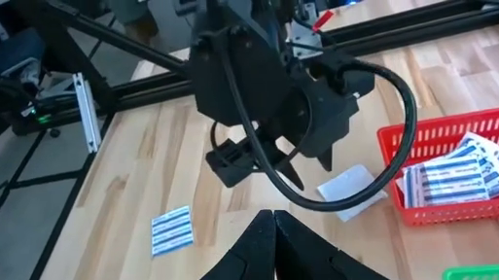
**Question:** What's the distance from my viewpoint to the blue-striped packet at (494, 150)?
1: 33cm
2: 65cm
3: 129cm
**Answer:** 1: 33cm

**Question:** how wide the striped white-and-blue packet at (171, 227) is?
1: 4cm
2: 3cm
3: 6cm
**Answer:** 3: 6cm

**Question:** Where along the depth axis is the striped white-and-blue packet at (171, 227), counting from the camera?
1: 45cm
2: 93cm
**Answer:** 1: 45cm

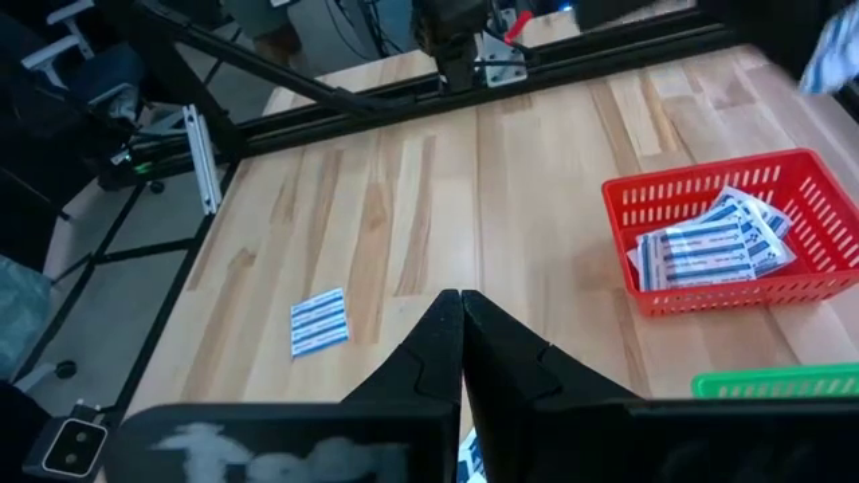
**Question:** What's the distance from my viewpoint to the red basket at (651, 200)?
1: 76cm
2: 18cm
3: 37cm
4: 154cm
**Answer:** 3: 37cm

**Question:** Where along the depth axis is the striped white-and-blue packet at (320, 328), counting from the camera?
1: 28cm
2: 44cm
**Answer:** 2: 44cm

